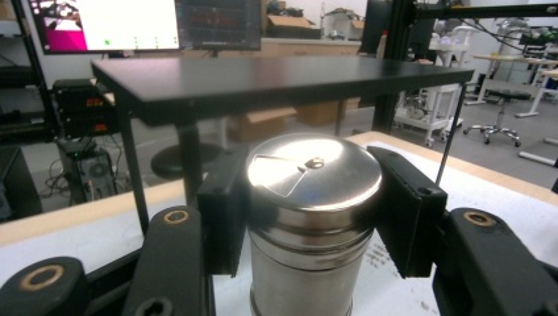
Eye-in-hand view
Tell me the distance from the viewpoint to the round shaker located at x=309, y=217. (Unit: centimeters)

6.3 cm

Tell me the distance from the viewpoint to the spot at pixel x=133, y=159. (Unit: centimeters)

33.4 cm

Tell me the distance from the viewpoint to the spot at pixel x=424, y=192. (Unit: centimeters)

7.1 cm

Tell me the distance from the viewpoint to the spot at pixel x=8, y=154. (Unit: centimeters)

128.6 cm

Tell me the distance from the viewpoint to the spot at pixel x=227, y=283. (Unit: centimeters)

30.7 cm

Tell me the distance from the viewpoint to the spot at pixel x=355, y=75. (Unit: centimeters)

25.6 cm

